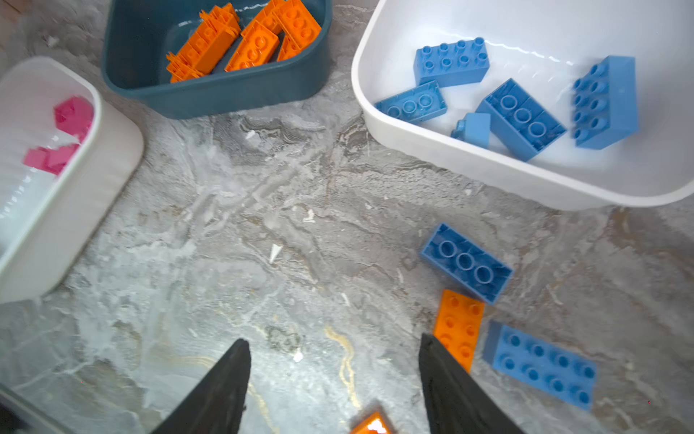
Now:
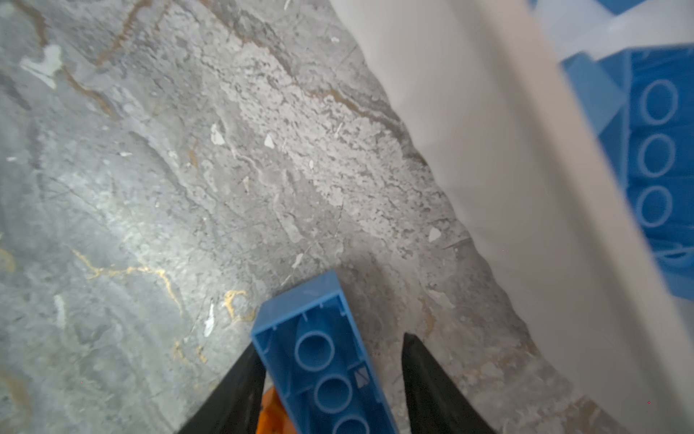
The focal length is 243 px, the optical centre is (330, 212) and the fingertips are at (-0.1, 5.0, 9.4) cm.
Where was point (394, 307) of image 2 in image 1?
[471, 229]
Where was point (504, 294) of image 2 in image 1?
[519, 197]
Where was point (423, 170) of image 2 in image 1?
[447, 172]
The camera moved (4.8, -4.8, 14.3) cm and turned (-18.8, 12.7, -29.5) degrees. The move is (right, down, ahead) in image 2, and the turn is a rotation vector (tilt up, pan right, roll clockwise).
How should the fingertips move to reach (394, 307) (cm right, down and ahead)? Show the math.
Match in image 1: (471, 229)
Lens distortion: small
Without the rotation = (471, 229) rotated by (18.8, -12.7, 29.5) degrees = (403, 202)
Shift in y = 202 - 307 = -105 px
Pixels from centre = 202 - 212 = -10 px
Depth = (focal length × move down - pixels from centre × move ahead) / shift = (243 × (-4.8) - (-10) × 14.3) / (-105) = (-1166.4 - (-143)) / (-105) = -1023.4 / (-105) = 9.7 cm
Right of the camera ≈ 2.6 cm
Down from the camera ≈ 3.6 cm
Offset = (right, down, depth) - fingertips = (2.6, 3.6, 9.7) - (-0.1, 5.0, 9.4) = (2.7, -1.4, 0.3) cm
Between the fingers? maybe
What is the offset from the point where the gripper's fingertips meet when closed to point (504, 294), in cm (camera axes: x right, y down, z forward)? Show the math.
Match in image 1: (519, 197)
Lens distortion: small
Without the rotation = (519, 197) rotated by (18.8, -12.7, 29.5) degrees = (452, 198)
Shift in y = 198 - 294 = -96 px
Pixels from centre = 198 - 212 = -14 px
Depth = (focal length × move down - pixels from centre × move ahead) / shift = (243 × (-4.8) - (-14) × 14.3) / (-96) = (-1166.4 - (-200.2)) / (-96) = -966.2 / (-96) = 10.1 cm
Right of the camera ≈ 7.3 cm
Down from the camera ≈ 3.2 cm
Offset = (right, down, depth) - fingertips = (7.3, 3.2, 10.1) - (-0.1, 5.0, 9.4) = (7.4, -1.8, 0.7) cm
Between the fingers? no
